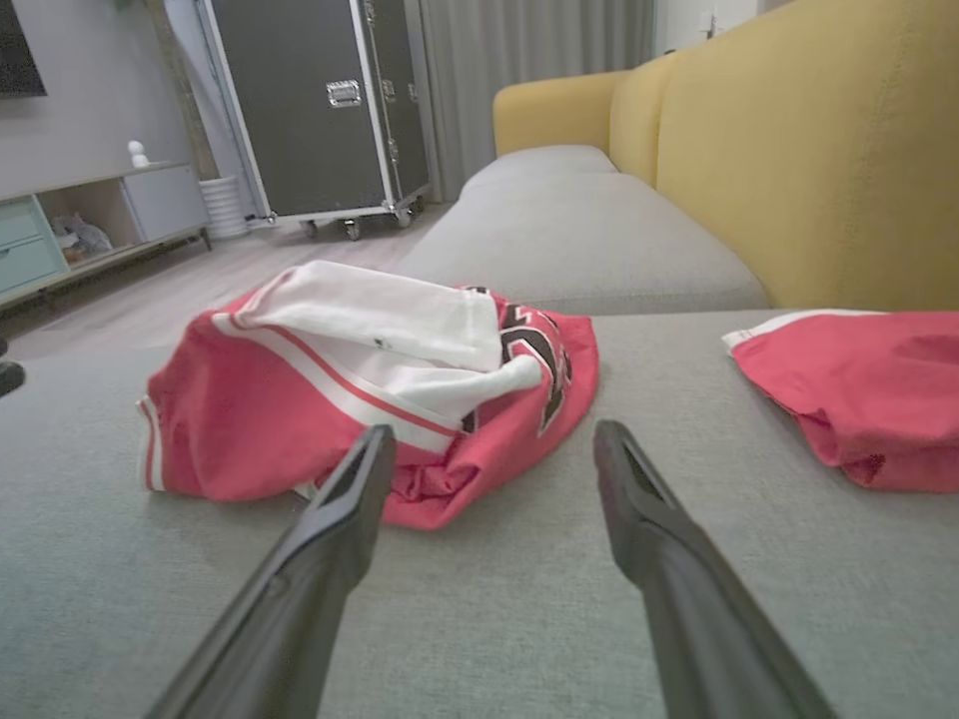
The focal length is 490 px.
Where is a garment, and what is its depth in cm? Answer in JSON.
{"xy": [351, 348], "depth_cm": 22.3}
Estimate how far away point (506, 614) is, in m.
0.193
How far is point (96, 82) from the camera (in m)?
2.471
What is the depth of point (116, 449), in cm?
31.6
